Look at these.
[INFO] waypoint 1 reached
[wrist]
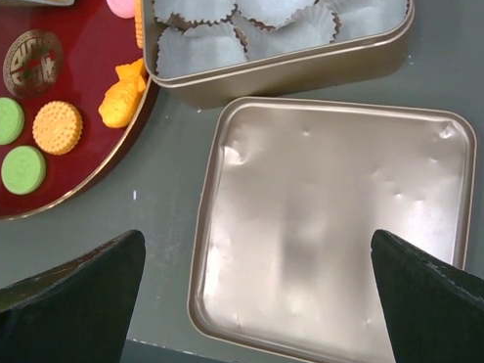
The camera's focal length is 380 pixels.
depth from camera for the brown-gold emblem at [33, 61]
~36.4 cm
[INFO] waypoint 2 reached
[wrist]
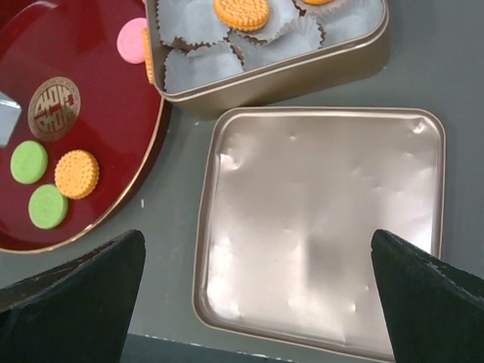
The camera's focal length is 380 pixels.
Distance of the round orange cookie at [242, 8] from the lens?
~32.7 cm
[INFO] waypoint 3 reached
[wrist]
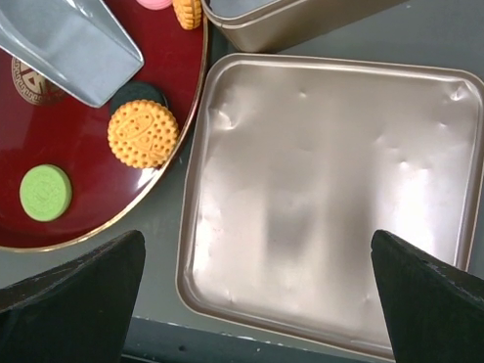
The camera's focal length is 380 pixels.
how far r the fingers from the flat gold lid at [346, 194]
~12.5 cm
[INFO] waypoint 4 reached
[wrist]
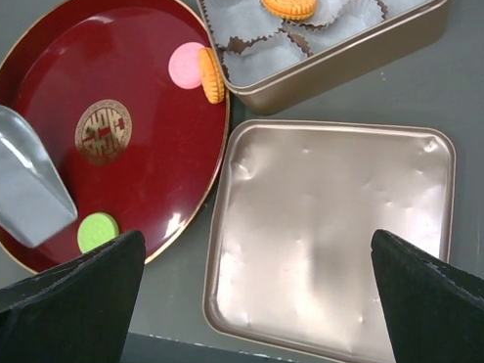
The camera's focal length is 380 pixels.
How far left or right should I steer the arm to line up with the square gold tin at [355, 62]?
right: 7.4 cm
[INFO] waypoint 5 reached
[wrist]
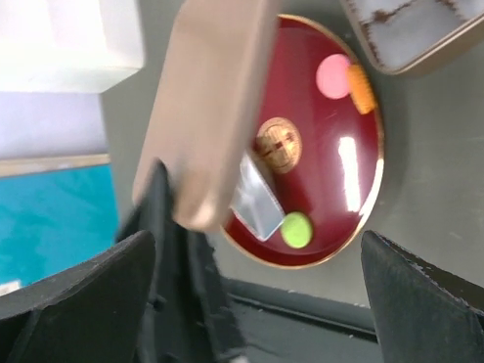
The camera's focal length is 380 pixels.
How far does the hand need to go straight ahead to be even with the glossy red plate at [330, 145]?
~23.3 cm
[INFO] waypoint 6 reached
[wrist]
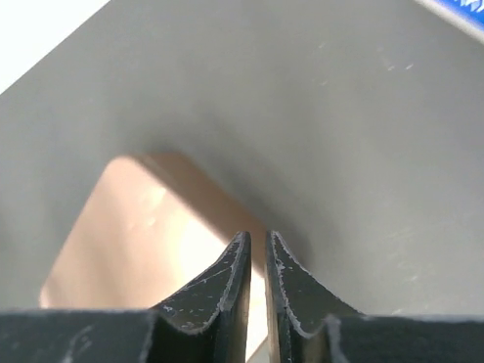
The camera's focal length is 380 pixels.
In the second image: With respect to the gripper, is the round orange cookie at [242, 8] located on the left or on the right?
left
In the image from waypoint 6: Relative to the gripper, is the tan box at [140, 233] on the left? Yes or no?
yes
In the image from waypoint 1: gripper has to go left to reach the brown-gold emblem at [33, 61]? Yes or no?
yes
